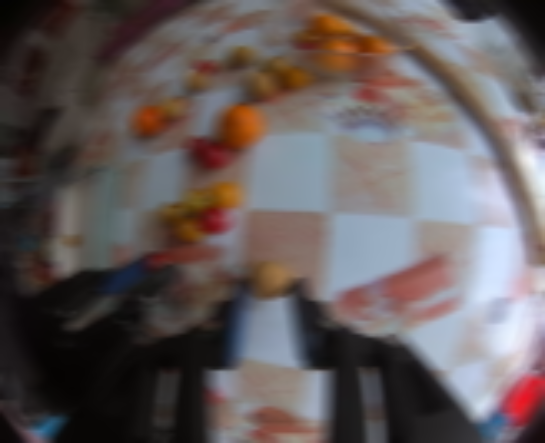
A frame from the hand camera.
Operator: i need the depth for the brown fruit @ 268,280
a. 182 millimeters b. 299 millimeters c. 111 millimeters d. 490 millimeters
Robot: c
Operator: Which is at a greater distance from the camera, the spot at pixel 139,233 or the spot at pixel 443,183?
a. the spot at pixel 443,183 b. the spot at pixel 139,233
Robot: b
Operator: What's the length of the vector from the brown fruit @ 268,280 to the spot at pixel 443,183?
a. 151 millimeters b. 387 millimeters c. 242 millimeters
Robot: a
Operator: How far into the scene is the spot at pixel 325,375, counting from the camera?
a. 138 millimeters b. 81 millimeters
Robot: a
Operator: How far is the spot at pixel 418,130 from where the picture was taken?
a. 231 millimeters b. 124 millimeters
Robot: b
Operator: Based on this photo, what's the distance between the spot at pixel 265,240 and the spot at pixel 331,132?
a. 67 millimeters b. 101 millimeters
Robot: b
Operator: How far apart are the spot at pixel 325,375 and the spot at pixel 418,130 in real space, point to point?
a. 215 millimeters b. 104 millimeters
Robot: a
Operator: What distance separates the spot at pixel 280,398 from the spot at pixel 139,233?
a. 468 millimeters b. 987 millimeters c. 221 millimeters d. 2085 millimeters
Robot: c
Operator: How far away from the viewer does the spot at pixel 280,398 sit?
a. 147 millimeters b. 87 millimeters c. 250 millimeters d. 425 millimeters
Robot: a
